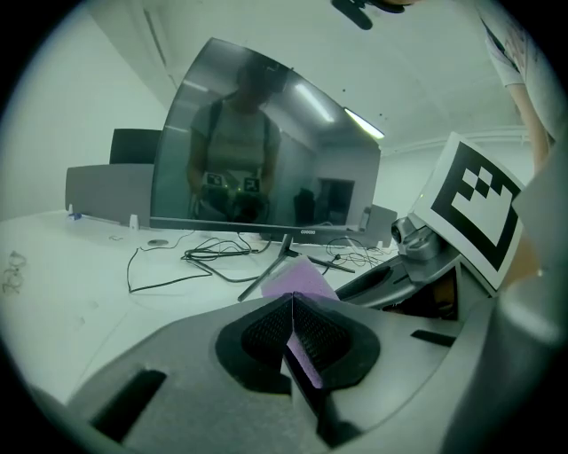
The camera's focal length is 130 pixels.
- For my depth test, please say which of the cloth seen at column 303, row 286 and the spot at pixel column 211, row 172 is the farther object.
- The spot at pixel column 211, row 172.
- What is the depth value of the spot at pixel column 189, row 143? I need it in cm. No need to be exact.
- 15 cm from the camera.
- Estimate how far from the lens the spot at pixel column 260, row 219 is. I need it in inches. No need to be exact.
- It's roughly 10 in from the lens.
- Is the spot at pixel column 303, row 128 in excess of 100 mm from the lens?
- Yes.
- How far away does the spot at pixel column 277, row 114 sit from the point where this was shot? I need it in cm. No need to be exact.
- Roughly 21 cm from the viewpoint.
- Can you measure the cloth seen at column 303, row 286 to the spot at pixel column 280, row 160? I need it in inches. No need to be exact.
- Around 9 in.
